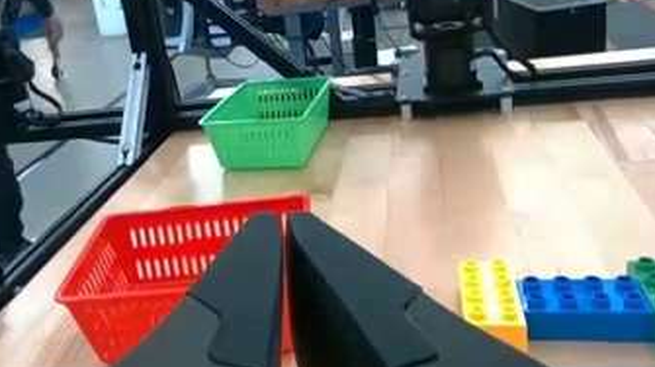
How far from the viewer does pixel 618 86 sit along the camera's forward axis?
724 mm

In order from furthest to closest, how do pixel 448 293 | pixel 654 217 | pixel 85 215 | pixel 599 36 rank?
pixel 599 36 → pixel 85 215 → pixel 654 217 → pixel 448 293

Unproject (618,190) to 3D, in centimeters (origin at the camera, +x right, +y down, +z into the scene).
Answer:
(22.5, 0.3, 53.8)

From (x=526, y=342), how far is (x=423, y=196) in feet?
0.690

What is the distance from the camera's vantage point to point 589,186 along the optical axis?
0.546 meters

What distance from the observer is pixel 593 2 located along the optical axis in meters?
2.505

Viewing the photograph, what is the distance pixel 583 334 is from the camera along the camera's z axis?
37.5 centimetres

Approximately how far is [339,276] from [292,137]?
21.89 inches

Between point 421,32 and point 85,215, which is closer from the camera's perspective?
point 85,215

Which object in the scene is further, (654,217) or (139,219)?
(654,217)

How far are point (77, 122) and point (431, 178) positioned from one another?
51.5cm

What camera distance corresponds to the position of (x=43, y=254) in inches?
21.10

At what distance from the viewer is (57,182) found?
291.9 centimetres

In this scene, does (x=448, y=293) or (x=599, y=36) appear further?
(x=599, y=36)

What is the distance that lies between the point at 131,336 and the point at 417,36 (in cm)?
50.2

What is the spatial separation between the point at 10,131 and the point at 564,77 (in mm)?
723

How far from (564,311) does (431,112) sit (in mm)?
399

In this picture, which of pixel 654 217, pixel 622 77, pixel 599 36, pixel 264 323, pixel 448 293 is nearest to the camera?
pixel 264 323

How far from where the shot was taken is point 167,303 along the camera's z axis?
0.348 m

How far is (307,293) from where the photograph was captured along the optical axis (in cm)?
8.9

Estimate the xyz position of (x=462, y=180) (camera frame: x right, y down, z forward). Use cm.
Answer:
(11.5, -0.4, 58.1)

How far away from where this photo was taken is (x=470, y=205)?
539mm

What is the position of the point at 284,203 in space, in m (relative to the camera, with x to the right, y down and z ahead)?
(-0.032, 0.014, 0.453)
